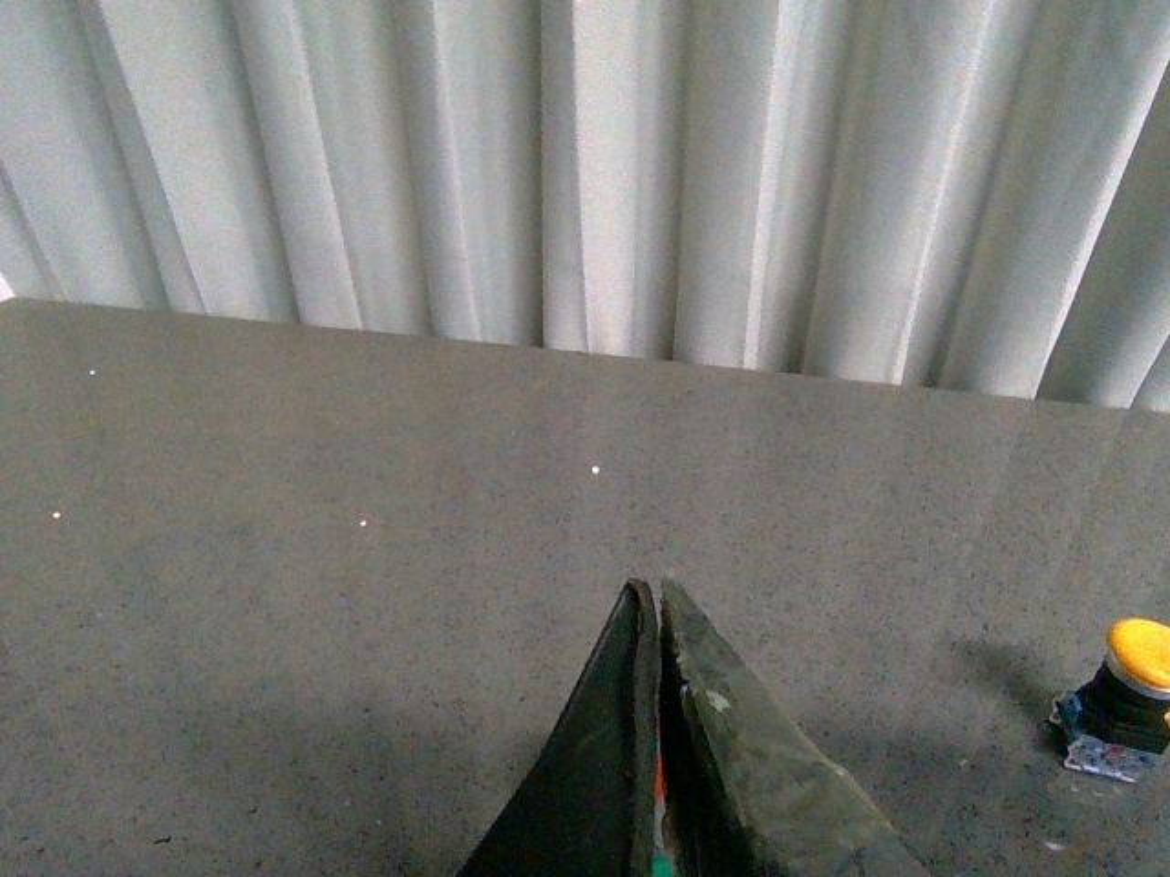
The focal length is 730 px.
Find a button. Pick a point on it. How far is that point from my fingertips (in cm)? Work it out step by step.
Where the fingertips would meet: at (648, 603), depth ≈ 10.2 cm
Button: at (1125, 698), depth ≈ 31.5 cm
Forward = object depth - fingertip depth = 31.5 - 10.2 = 21.3 cm
Right of the fingertips ≈ 22.7 cm
Down from the fingertips ≈ 8.7 cm
Distance = √(forward² + right² + down²) = √(21.3² + 22.7² + 8.7²) = 32.3 cm
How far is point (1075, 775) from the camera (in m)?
0.336
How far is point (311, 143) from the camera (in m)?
0.638
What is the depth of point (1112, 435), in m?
0.612
